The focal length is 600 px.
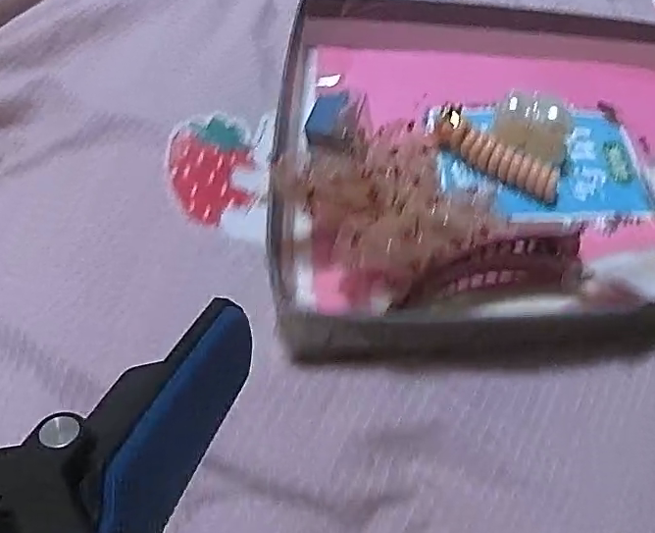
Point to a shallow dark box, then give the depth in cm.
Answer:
(493, 337), 23.8 cm

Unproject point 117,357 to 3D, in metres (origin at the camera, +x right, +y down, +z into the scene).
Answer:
(-0.091, 0.041, 0.248)

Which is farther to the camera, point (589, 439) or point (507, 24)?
point (507, 24)

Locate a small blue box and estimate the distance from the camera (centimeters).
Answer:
[329,118], 27.6 centimeters

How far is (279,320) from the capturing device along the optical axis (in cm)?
23.2

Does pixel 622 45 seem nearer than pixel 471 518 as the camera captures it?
No

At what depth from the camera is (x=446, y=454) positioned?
0.229m

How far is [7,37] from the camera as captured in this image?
0.336 meters

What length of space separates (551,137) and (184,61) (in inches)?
8.75

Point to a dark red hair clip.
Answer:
(503, 258)

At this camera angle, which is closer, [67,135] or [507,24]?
[67,135]

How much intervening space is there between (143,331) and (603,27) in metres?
0.350

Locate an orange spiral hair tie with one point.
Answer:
(503, 157)

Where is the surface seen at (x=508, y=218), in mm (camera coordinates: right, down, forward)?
(81, -21, 264)

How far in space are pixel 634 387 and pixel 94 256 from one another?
0.254 m

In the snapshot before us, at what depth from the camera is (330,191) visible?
25.6 cm

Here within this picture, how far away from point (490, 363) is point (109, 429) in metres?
0.195

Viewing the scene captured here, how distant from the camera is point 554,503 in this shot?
8.48 inches

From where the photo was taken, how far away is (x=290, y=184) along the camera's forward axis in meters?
0.251

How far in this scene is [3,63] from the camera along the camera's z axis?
32.5 cm

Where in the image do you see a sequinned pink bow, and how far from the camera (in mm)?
(383,204), 260 mm

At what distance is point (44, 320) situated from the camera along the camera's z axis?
0.255 m
